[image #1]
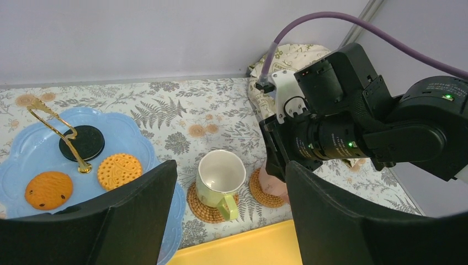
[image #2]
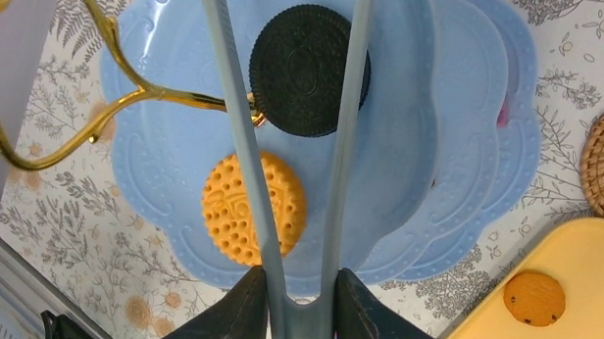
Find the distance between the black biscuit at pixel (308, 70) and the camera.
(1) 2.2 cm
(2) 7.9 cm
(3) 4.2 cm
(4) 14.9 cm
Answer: (4) 14.9 cm
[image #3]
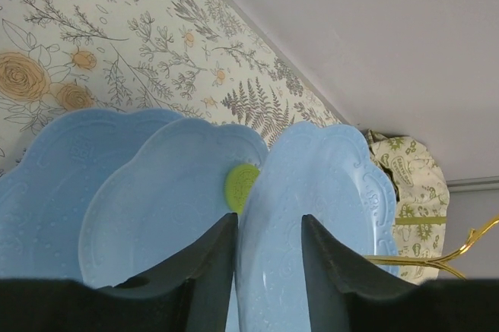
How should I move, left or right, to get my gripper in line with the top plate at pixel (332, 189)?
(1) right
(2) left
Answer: (1) right
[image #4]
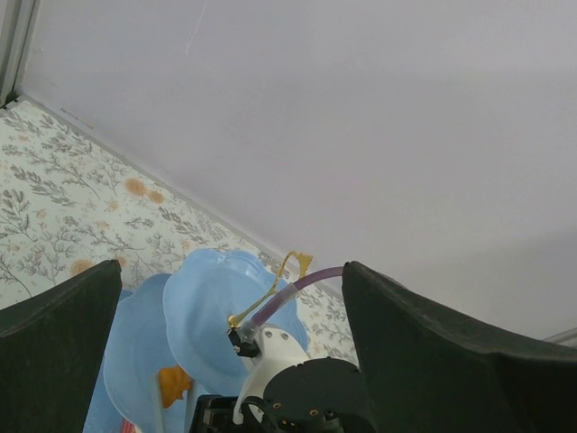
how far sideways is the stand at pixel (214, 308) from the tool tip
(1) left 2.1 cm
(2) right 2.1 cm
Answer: (1) left 2.1 cm
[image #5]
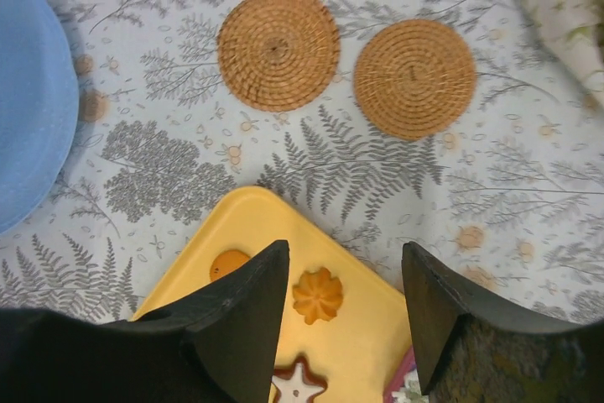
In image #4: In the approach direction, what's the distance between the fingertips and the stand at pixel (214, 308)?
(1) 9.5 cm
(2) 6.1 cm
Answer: (1) 9.5 cm
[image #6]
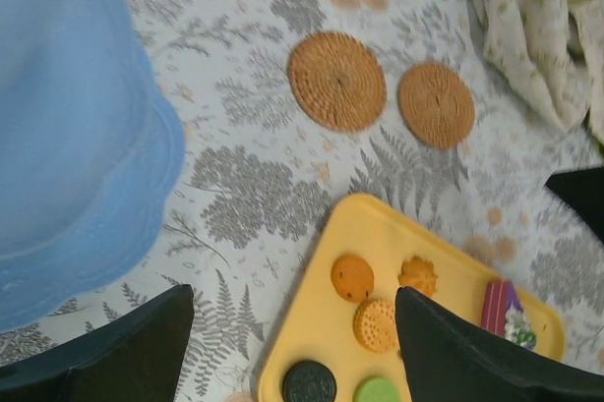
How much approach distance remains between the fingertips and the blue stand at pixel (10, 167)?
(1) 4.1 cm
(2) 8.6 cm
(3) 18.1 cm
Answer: (2) 8.6 cm
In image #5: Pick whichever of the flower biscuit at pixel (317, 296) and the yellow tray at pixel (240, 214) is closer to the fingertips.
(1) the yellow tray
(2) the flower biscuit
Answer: (2) the flower biscuit
